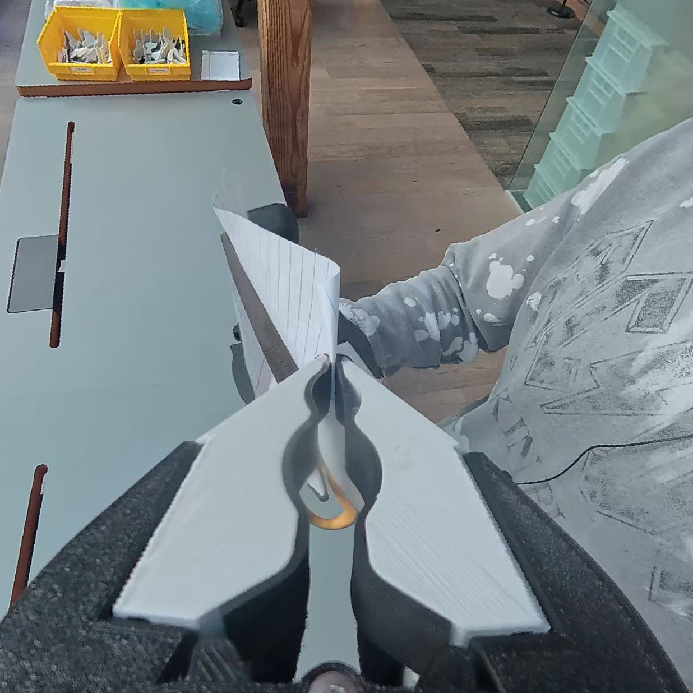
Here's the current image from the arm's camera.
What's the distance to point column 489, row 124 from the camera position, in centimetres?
It's 332.6cm away.
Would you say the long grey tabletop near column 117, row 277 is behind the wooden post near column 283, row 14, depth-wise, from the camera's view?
No
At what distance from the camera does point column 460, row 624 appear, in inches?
It's 2.3in away.
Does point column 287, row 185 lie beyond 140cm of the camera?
Yes
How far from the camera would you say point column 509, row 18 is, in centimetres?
The depth is 457.3cm.
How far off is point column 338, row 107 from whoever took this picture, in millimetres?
The camera is 3247mm from point column 338, row 107.
